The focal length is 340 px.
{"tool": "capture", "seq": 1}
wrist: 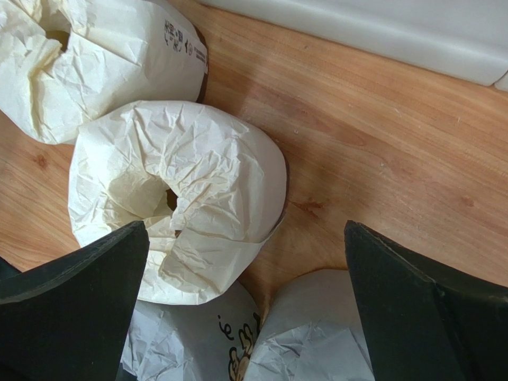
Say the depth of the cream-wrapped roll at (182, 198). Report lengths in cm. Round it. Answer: 16 centimetres.
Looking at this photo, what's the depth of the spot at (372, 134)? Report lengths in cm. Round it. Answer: 25 centimetres.
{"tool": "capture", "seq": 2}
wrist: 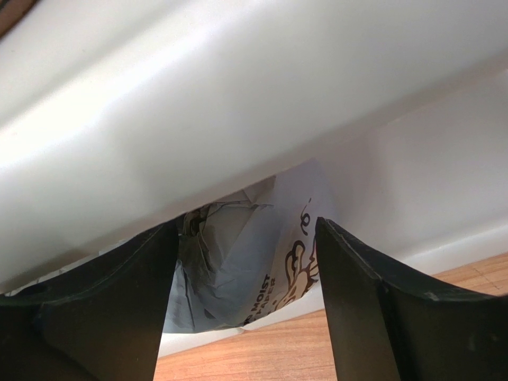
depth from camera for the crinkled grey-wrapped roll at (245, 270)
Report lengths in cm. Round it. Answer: 13 centimetres.
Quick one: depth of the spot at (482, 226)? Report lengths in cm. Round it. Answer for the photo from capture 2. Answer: 20 centimetres.
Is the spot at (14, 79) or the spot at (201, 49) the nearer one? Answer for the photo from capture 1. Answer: The spot at (14, 79).
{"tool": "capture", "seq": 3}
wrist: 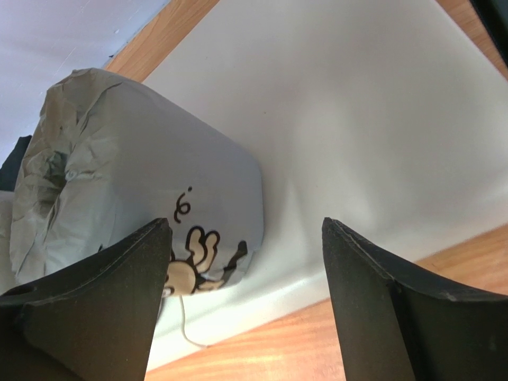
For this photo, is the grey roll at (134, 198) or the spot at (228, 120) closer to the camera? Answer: The grey roll at (134, 198).
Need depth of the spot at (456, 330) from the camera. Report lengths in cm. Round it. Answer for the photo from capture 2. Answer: 5 centimetres.
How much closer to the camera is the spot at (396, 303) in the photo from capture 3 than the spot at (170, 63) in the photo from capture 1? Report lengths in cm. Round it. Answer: 13 centimetres.
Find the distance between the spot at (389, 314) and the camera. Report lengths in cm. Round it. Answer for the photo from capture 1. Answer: 10 centimetres.
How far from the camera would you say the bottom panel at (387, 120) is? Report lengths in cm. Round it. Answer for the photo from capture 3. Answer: 18 centimetres.
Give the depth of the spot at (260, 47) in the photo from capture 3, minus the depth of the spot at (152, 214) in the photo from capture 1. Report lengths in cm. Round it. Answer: 6 centimetres.
